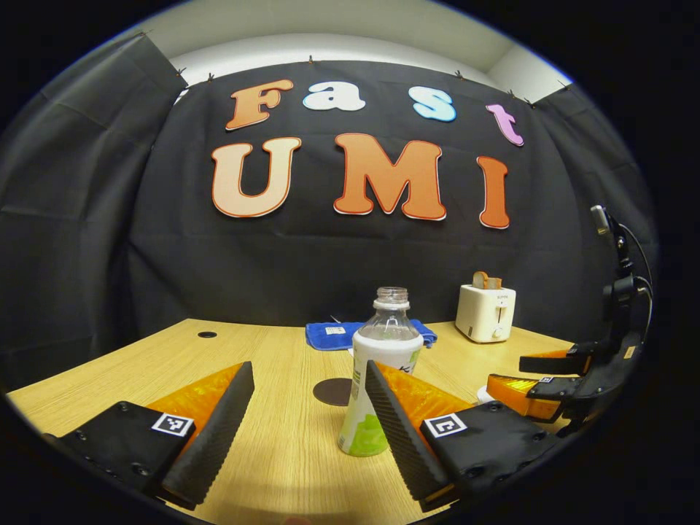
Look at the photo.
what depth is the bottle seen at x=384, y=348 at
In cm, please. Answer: Maybe 15.7 cm.
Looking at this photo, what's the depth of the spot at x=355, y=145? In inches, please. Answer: Roughly 26.4 in from the viewpoint.
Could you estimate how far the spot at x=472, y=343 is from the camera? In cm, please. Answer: 57.0 cm or so.
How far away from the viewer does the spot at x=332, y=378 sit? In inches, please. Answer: Depth: 14.1 in.
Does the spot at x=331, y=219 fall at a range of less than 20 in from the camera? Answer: No
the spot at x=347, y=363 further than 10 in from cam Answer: Yes
